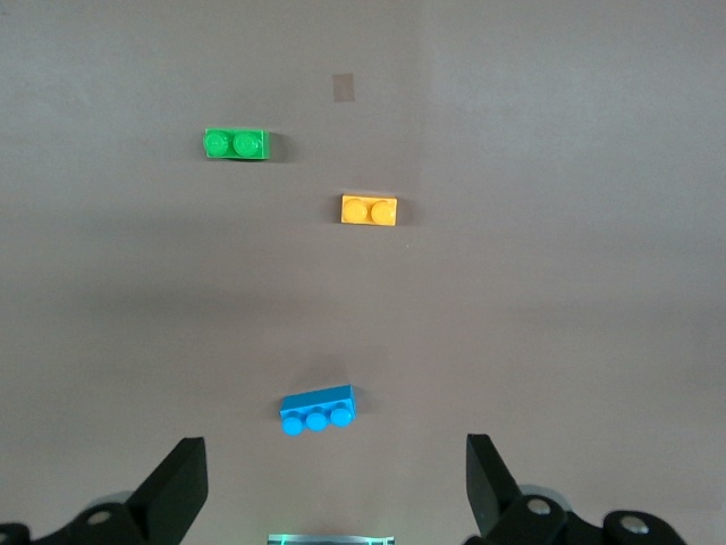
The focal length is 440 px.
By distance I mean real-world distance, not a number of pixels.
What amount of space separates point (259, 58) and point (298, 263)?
240mm

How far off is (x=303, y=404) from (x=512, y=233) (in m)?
0.347

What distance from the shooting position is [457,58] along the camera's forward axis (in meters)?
0.498

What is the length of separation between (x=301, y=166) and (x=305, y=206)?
0.155ft

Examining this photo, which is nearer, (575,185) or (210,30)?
(210,30)

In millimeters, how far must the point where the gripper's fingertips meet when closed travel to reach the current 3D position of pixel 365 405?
457

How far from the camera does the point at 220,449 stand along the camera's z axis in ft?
2.024

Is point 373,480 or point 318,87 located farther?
point 373,480

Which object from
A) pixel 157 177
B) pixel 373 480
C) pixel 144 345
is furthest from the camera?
pixel 373 480

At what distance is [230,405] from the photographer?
1.969 feet

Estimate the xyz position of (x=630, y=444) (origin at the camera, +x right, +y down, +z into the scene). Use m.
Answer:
(0.384, 0.243, 0.635)

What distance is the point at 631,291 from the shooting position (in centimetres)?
57.5

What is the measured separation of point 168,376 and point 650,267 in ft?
2.138

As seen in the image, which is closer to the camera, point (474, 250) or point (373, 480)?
point (474, 250)

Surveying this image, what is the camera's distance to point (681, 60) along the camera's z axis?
1.654ft

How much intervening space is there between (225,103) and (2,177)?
0.915 ft

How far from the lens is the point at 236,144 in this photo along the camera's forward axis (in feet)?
1.524

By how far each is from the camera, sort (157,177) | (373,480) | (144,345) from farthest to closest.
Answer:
1. (373,480)
2. (144,345)
3. (157,177)

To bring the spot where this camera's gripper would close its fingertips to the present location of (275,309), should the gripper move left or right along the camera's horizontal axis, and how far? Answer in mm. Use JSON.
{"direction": "left", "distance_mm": 108}

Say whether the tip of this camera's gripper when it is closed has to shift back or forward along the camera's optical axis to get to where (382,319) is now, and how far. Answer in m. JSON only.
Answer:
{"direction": "forward", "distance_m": 0.411}

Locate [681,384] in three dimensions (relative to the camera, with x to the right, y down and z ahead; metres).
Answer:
(0.442, 0.150, 0.612)

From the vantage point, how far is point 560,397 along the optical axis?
0.612 meters

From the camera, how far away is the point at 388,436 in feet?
2.034

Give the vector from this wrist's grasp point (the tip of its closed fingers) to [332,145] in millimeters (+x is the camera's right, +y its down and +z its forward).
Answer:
(-29, -218, 355)

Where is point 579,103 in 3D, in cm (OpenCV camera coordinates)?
(25.0, -20.4, 51.4)

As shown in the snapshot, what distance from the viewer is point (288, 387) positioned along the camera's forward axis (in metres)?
0.595

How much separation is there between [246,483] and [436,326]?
357mm
